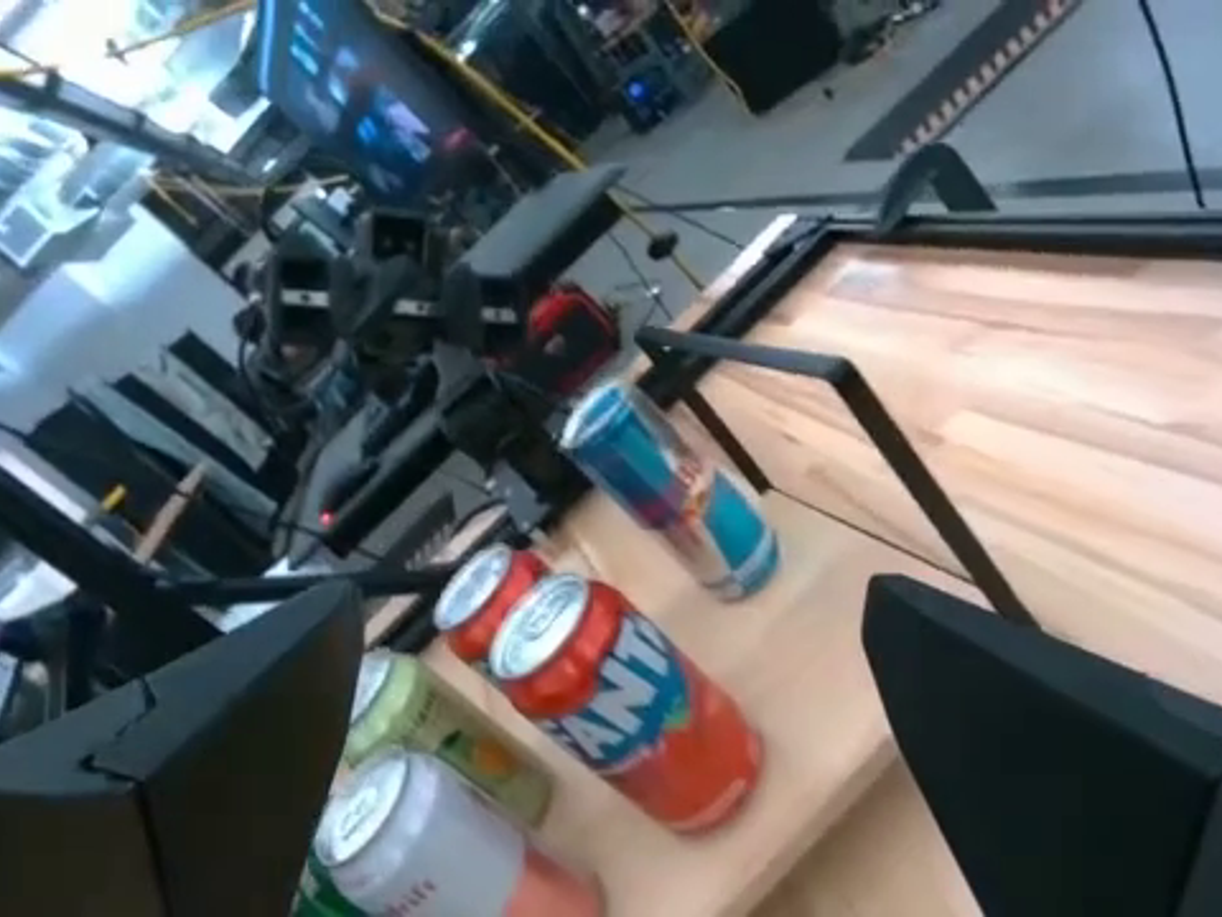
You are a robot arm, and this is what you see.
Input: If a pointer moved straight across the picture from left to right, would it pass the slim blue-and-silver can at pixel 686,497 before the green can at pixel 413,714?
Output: No.
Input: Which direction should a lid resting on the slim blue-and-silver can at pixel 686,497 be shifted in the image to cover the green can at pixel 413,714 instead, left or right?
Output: Left.
